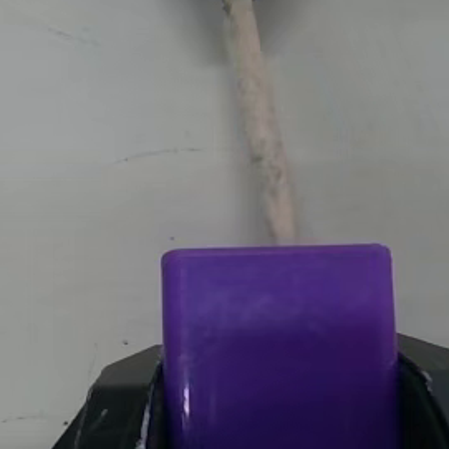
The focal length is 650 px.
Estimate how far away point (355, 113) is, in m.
0.116
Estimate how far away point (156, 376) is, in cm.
8.2
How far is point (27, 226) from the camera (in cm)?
11.4
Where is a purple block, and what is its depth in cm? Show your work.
Pixel: (279, 362)
Endpoints: (163, 367), (396, 361)
Size in the image = √((396 − 163)² + (367 − 361)²) = 233 px
Real size ≈ 2.9 cm
Depth = focal length × real size ÷ size in the image = 650 × 2.9 ÷ 233 = 8.1 cm
